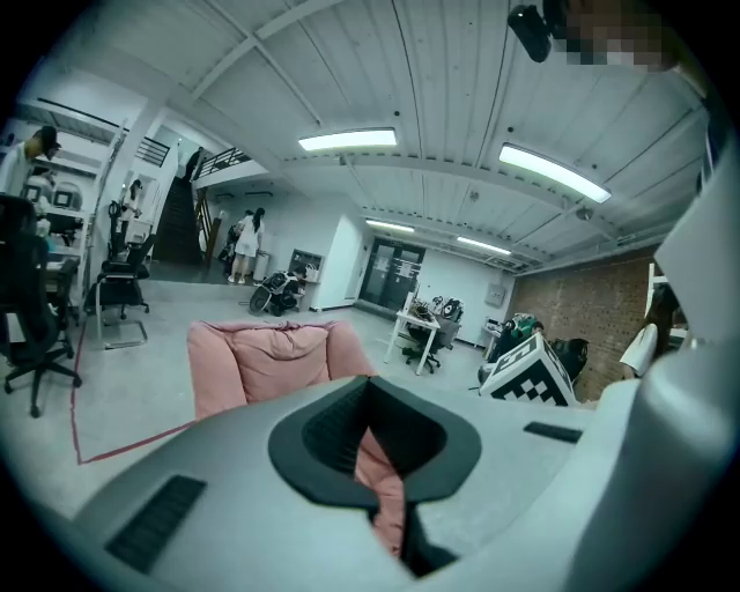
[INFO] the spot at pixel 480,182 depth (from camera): 183.2 centimetres
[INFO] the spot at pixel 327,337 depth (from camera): 70.9 centimetres
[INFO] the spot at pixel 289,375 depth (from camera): 51.3 centimetres
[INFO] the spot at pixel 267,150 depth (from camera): 237.1 centimetres
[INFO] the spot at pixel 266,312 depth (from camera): 291.9 centimetres
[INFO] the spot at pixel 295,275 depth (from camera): 293.5 centimetres
